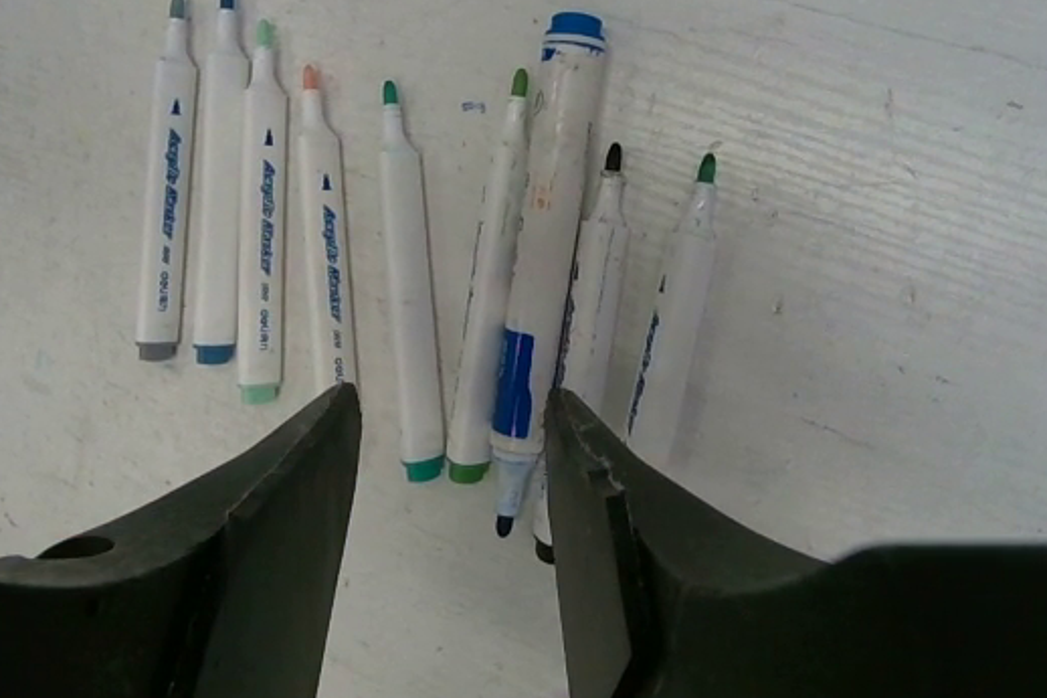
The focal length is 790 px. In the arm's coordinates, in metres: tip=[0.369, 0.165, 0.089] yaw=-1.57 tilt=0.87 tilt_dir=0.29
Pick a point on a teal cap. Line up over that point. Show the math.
Teal cap: pixel (423, 470)
Going straight down, the gripper lands at: (532, 370)
Offset right in the image ~ -0.033 m
Offset up in the image ~ -0.031 m
Image right, in the arm's axes = (cos(yaw), sin(yaw)) = (cos(-1.57), sin(-1.57)) = (0.001, -1.000)
Image up, in the arm's axes = (-sin(yaw), cos(yaw)) = (1.000, 0.001)
Move = offset right * image right + offset up * image up = -0.033 * (0.001, -1.000) + (-0.031) * (1.000, 0.001) = (-0.031, 0.033) m
Goal = tip + move = (0.369, 0.165) + (-0.031, 0.033) = (0.338, 0.198) m
Length of the move = sqrt((-0.031)**2 + 0.033**2) = 0.045 m
Already lined up (within 0.02 m)? 0.045 >= 0.02, so no
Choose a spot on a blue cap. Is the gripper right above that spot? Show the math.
Blue cap: pixel (207, 353)
Going straight down, the gripper lands at: (532, 370)
Offset right in the image ~ -0.103 m
Offset up in the image ~ -0.001 m
Image right, in the arm's axes = (cos(yaw), sin(yaw)) = (cos(-1.57), sin(-1.57)) = (0.001, -1.000)
Image up, in the arm's axes = (-sin(yaw), cos(yaw)) = (1.000, 0.001)
Move = offset right * image right + offset up * image up = -0.103 * (0.001, -1.000) + (-0.001) * (1.000, 0.001) = (-0.001, 0.103) m
Goal = tip + move = (0.369, 0.165) + (-0.001, 0.103) = (0.368, 0.268) m
Length of the move = sqrt((-0.001)**2 + 0.103**2) = 0.103 m
Lined up (within 0.02 m)? 0.103 >= 0.02, so no
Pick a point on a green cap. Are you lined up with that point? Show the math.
Green cap: pixel (467, 474)
Going straight down, the gripper lands at: (532, 370)
Offset right in the image ~ -0.020 m
Offset up in the image ~ -0.031 m
Image right, in the arm's axes = (cos(yaw), sin(yaw)) = (cos(-1.57), sin(-1.57)) = (0.001, -1.000)
Image up, in the arm's axes = (-sin(yaw), cos(yaw)) = (1.000, 0.001)
Move = offset right * image right + offset up * image up = -0.020 * (0.001, -1.000) + (-0.031) * (1.000, 0.001) = (-0.031, 0.020) m
Goal = tip + move = (0.369, 0.165) + (-0.031, 0.020) = (0.338, 0.185) m
Length of the move = sqrt((-0.031)**2 + 0.020**2) = 0.037 m
Lined up (within 0.02 m)? 0.037 >= 0.02, so no
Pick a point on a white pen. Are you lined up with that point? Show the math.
White pen: pixel (174, 69)
Going straight down, the gripper lands at: (532, 370)
Offset right in the image ~ -0.112 m
Offset up in the image ~ 0.084 m
Image right, in the arm's axes = (cos(yaw), sin(yaw)) = (cos(-1.57), sin(-1.57)) = (0.001, -1.000)
Image up, in the arm's axes = (-sin(yaw), cos(yaw)) = (1.000, 0.001)
Move = offset right * image right + offset up * image up = -0.112 * (0.001, -1.000) + 0.084 * (1.000, 0.001) = (0.084, 0.112) m
Goal = tip + move = (0.369, 0.165) + (0.084, 0.112) = (0.453, 0.277) m
Length of the move = sqrt(0.084**2 + 0.112**2) = 0.140 m
Lined up (within 0.02 m)? 0.140 >= 0.02, so no
